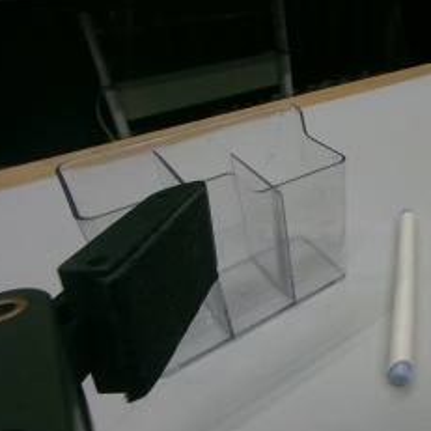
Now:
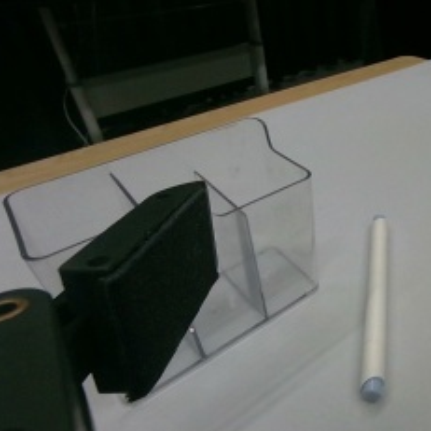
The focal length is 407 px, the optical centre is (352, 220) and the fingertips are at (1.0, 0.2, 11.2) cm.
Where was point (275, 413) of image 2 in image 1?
[302, 392]
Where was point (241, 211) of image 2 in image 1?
[277, 190]
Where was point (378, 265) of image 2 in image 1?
[405, 256]
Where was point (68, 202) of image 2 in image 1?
[114, 174]
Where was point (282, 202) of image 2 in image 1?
[316, 185]
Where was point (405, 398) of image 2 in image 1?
out of view
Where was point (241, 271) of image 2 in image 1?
[272, 255]
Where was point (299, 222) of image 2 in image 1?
[329, 210]
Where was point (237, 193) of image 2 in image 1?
[272, 174]
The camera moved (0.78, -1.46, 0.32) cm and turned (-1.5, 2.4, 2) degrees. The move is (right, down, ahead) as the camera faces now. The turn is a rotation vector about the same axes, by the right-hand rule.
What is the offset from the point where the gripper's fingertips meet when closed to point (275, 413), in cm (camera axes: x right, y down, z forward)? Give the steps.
Same point in image 1: (302, 392)
Lens distortion: small
With the camera's turn undone = (302, 392) rotated by (1.5, -2.4, -2) degrees = (291, 382)
Shift in y = 382 - 413 = -31 px
Pixels from centre = 382 - 220 = 162 px
Depth = (focal length * move down - pixels from centre * move ahead) / shift = (407 * (-1.46) - 162 * 0.32) / (-31) = (-594.22 - 51.84) / (-31) = -646.06 / (-31) = 20.8 cm
Right of the camera = (x - centre x) * depth / focal length = (275 - 352) * 20.8 / 407 = -3.9 cm
Down from the camera = (y - centre y) * depth / focal length = (413 - 220) * 20.8 / 407 = 9.9 cm
From the fingertips = (right, down, depth) - fingertips = (-3.9, 9.9, 20.8) - (1.0, 0.2, 11.2) = (-4.9, 9.7, 9.6) cm
Would closing now pinch that exact spot? no
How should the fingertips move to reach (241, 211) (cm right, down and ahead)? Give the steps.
Same point in image 1: (277, 190)
Lens distortion: small
With the camera's turn undone = (277, 190) rotated by (1.5, -2.4, -2) degrees = (258, 182)
Shift in y = 182 - 211 = -29 px
Pixels from centre = 182 - 220 = -38 px
Depth = (focal length * move down - pixels from centre * move ahead) / shift = (407 * (-1.46) - (-38) * 0.32) / (-29) = (-594.22 - (-12.16)) / (-29) = -582.06 / (-29) = 20.1 cm
Right of the camera = (x - centre x) * depth / focal length = (241 - 352) * 20.1 / 407 = -5.5 cm
Down from the camera = (y - centre y) * depth / focal length = (211 - 220) * 20.1 / 407 = -0.4 cm
From the fingertips = (right, down, depth) - fingertips = (-5.5, -0.4, 20.1) - (1.0, 0.2, 11.2) = (-6.5, -0.6, 8.9) cm
Would closing now pinch that exact spot? no
